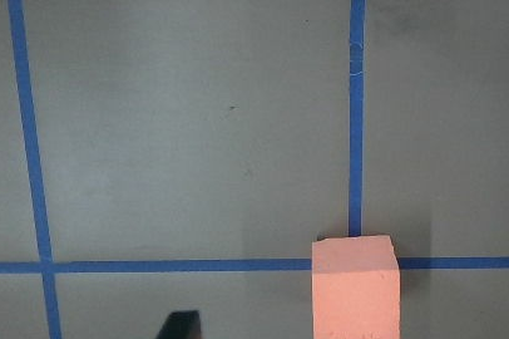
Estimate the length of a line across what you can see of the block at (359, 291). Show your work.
True span ≈ 5.9 cm
Opposite edges: (312, 293), (398, 290)
Span in pixels = sqrt((398 - 312)^2 + (293 - 290)^2) = 86 px
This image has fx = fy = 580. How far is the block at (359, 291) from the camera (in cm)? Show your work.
Distance from the camera = focal length * true span / span in pixels = 580 * 5.9 / 86 = 39.8 cm
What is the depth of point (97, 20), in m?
0.415
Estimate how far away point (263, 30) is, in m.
0.419
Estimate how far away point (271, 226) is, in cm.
45.3
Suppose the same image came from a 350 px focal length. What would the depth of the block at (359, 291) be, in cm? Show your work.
Distance from the camera = focal length * true span / span in pixels = 350 * 5.9 / 86 = 24.0 cm
